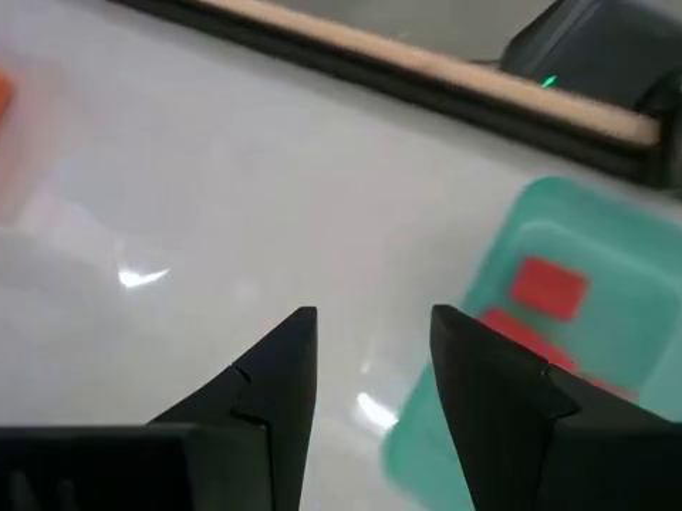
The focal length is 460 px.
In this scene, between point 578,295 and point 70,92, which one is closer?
point 578,295

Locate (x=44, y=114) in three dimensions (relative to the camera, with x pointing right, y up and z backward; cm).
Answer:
(-29.3, 14.0, -44.9)

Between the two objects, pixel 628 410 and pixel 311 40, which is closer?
pixel 628 410

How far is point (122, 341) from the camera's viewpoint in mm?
390

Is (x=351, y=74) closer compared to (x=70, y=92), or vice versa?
(x=351, y=74)

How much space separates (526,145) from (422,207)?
0.279 ft

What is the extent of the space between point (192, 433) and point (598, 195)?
33.3 centimetres

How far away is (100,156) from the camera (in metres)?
0.42

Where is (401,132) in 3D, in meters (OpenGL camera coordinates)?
(0.046, 0.094, -0.351)

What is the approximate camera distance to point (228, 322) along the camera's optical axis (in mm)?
367

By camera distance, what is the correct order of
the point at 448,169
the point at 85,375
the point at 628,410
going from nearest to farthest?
1. the point at 628,410
2. the point at 448,169
3. the point at 85,375

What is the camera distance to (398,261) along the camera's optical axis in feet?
1.11

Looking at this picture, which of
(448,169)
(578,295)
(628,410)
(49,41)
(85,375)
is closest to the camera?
(628,410)

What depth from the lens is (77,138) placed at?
0.43m

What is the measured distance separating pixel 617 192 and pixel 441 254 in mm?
125

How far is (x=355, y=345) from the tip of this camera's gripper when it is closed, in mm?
234

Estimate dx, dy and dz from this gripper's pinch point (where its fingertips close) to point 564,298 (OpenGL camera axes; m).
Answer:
(0.131, -0.010, -0.181)

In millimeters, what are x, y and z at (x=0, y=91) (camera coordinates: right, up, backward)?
(-331, 160, -440)

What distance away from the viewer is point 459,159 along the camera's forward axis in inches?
13.26

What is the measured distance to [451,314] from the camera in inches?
3.88

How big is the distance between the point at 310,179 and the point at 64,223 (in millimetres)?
241

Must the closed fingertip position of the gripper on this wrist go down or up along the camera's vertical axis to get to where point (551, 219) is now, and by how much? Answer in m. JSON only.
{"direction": "up", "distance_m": 0.042}

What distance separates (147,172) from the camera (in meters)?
0.41

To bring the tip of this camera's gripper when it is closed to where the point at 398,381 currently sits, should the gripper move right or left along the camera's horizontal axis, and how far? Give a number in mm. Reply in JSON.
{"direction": "right", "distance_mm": 30}

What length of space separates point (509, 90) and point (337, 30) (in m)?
0.15

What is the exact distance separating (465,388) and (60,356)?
42.3cm

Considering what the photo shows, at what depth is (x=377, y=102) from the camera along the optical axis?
0.36 m
